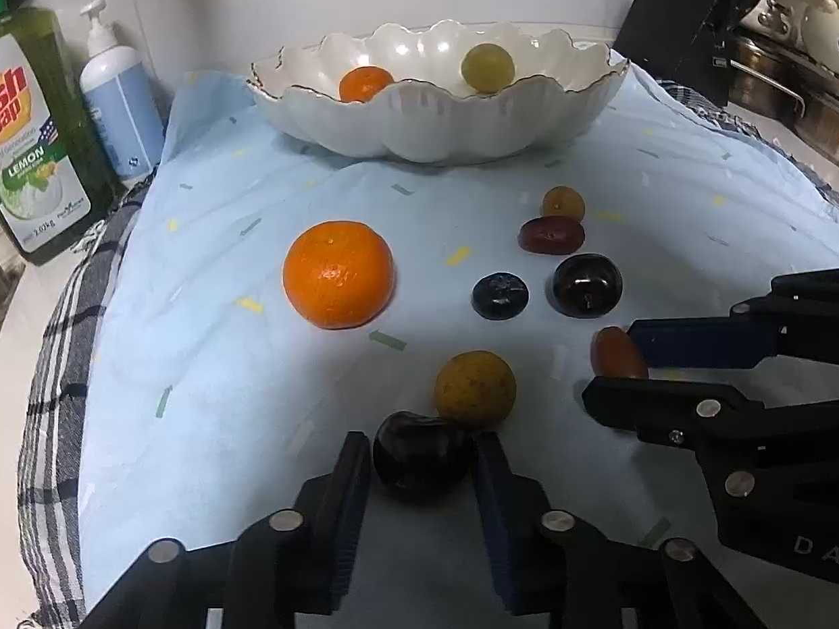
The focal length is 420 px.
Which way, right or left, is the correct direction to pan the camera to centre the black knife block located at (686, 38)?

right

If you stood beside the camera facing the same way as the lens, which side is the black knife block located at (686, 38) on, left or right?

right

